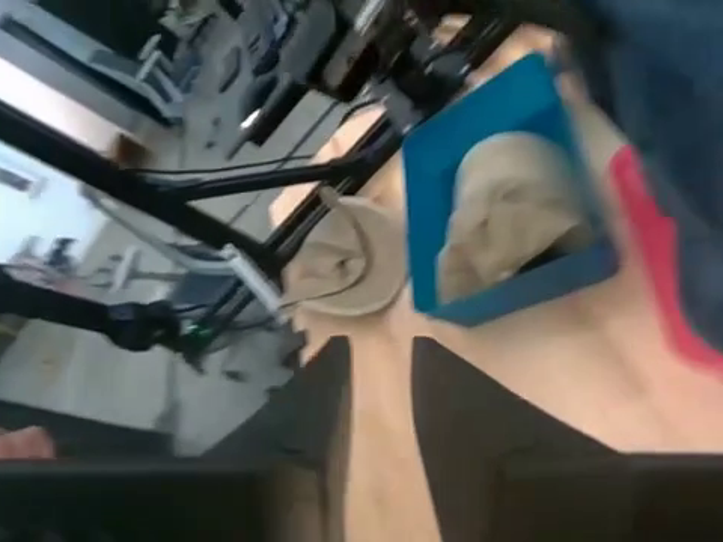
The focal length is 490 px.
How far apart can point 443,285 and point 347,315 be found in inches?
8.00

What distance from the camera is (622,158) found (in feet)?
1.305

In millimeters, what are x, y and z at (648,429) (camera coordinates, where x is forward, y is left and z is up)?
(366, -210, -117)

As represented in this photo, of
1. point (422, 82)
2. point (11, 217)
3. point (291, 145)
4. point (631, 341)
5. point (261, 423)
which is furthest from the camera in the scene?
point (11, 217)

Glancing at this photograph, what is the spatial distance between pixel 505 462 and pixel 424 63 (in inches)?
26.85

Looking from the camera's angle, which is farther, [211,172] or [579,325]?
[211,172]

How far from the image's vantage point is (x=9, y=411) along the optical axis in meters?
2.009

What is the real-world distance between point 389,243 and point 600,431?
326 mm

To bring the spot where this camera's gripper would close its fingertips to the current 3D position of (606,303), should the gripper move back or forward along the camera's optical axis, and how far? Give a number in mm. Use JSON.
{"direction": "forward", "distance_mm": 316}

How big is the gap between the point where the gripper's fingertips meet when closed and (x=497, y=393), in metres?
0.036

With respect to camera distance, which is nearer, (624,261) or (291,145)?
(624,261)

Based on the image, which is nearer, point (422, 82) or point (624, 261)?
point (624, 261)

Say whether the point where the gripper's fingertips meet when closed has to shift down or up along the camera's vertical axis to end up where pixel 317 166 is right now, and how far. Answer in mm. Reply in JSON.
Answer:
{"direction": "up", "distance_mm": 177}

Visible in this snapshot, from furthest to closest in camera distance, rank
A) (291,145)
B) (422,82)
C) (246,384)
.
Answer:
(291,145), (246,384), (422,82)

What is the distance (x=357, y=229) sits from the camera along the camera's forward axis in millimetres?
663

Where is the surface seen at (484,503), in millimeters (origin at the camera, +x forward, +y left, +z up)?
(72, -18, -34)

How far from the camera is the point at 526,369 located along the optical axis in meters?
0.450

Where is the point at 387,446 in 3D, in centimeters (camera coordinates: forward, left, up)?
(52.1, -2.7, -18.7)

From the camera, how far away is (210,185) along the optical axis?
70.0 cm

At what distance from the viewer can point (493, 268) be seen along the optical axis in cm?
42.0

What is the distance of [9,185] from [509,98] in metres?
5.375

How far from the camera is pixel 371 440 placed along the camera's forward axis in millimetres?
540

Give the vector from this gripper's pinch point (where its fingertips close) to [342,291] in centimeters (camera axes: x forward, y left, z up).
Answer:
(54.4, 3.1, -0.8)

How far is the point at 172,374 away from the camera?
9.625ft

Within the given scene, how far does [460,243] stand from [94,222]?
5.339 m

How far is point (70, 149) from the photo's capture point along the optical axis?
60.5 centimetres

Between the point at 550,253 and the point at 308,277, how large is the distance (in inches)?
15.21
